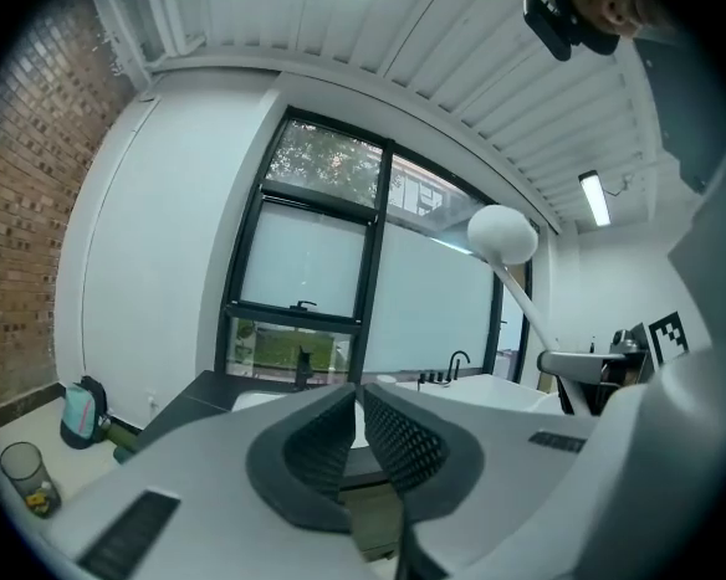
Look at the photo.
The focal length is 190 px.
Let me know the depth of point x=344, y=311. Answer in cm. approximately 175.5 centimetres
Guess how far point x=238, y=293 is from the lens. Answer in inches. approximately 54.8 inches
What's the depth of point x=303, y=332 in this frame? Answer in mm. approximately 1614 millimetres
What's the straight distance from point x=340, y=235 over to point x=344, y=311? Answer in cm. approximately 74.2 centimetres
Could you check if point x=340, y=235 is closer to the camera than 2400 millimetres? yep
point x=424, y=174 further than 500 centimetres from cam nope
